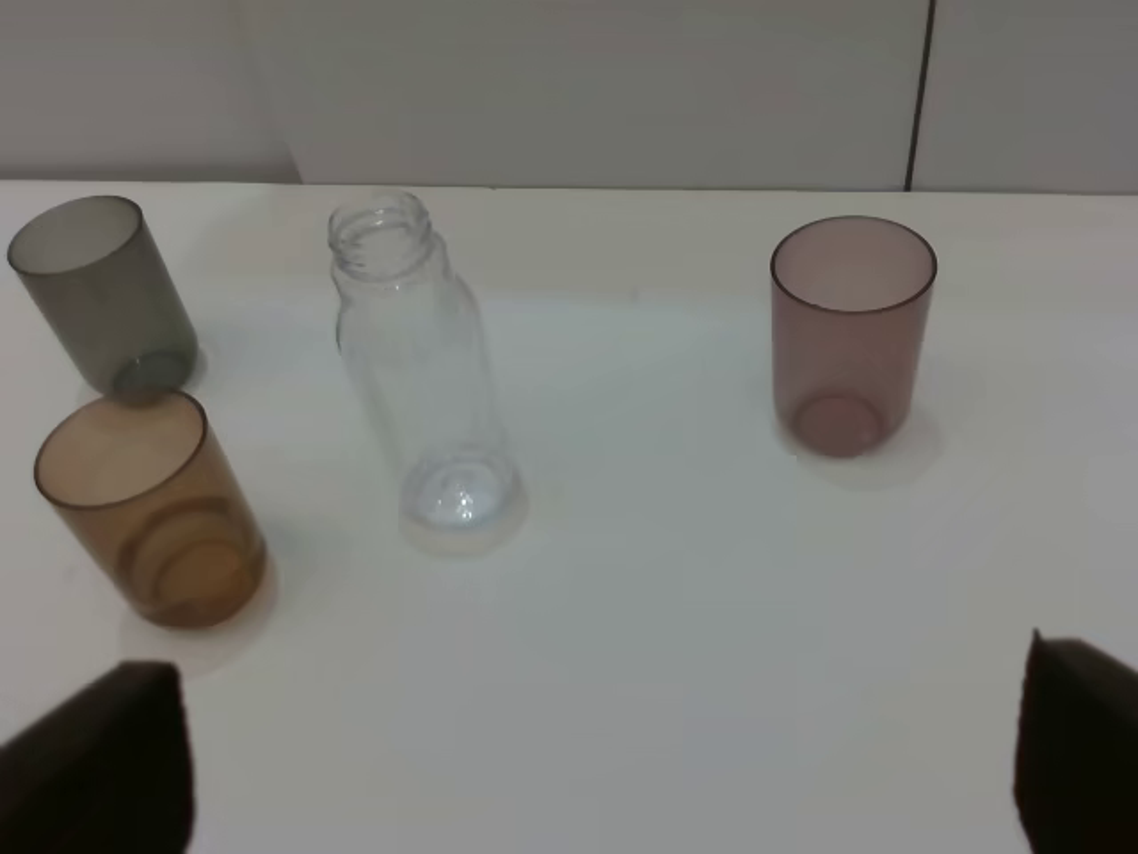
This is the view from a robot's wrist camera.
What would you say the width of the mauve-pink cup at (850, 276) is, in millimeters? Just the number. 62
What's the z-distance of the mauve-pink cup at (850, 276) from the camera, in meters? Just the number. 0.51
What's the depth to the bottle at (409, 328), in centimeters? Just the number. 42
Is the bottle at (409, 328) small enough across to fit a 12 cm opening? Yep.
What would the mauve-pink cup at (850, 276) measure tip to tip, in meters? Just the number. 0.11
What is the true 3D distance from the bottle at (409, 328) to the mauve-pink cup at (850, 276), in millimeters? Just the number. 220
